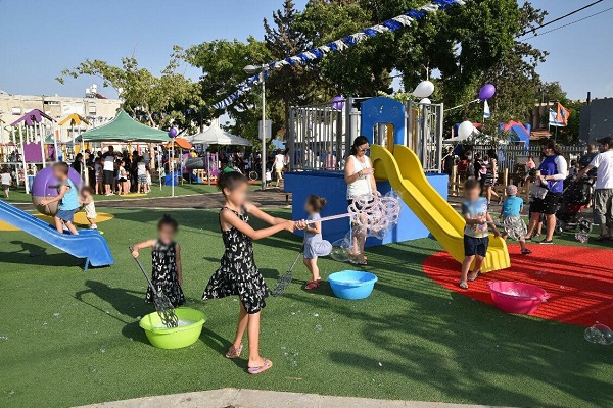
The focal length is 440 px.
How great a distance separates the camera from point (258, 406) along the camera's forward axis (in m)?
3.39

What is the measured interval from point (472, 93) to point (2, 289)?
2811 centimetres

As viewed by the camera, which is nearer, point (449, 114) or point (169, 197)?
point (169, 197)

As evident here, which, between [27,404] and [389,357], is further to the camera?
[389,357]

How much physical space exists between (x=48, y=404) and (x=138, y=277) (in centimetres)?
339

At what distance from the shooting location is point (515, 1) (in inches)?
951

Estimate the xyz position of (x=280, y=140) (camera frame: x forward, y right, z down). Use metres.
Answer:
(50.66, -2.98, -7.30)

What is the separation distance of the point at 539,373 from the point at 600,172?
6581mm

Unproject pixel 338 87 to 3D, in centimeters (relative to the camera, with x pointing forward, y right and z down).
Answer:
(3130, 227, -826)

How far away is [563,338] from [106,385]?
4454 mm

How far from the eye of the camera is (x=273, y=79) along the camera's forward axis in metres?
33.7

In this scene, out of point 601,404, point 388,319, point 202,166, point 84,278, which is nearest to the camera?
point 601,404

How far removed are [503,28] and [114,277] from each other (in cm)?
2390

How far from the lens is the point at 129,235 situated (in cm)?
1020

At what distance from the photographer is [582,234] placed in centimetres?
938

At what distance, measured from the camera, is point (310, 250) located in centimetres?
626

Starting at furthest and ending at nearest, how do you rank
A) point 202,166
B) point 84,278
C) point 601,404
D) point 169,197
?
point 202,166 → point 169,197 → point 84,278 → point 601,404

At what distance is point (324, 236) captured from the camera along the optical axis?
9.22 meters

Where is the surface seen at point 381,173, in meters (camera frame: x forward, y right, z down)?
(8.46, 1.43, -0.58)

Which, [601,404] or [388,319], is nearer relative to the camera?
[601,404]

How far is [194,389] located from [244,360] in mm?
611

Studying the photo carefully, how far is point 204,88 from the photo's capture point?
40688mm

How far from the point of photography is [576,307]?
5.49m
